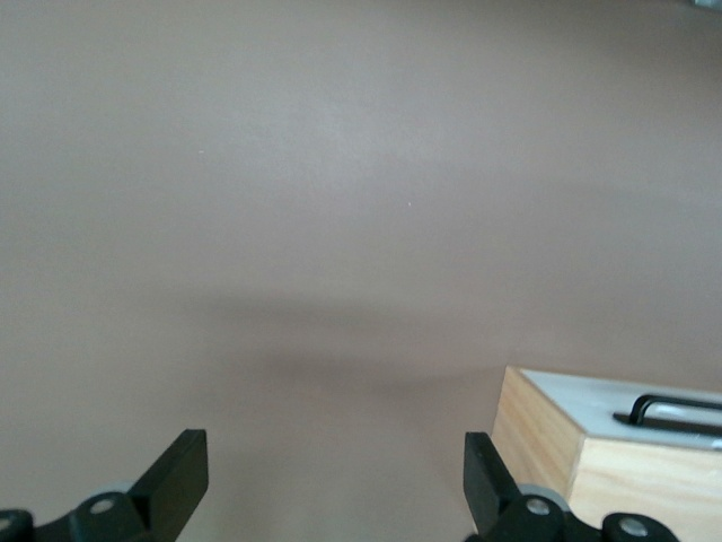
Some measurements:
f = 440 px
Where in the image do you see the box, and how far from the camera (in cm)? <587, 453>, 42.7 cm
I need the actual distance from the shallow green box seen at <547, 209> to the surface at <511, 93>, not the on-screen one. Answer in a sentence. I can't find the shallow green box in this picture.
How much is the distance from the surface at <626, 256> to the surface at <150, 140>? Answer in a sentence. The distance from the surface at <626, 256> to the surface at <150, 140> is 65.3 cm.
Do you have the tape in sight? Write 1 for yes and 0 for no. 0
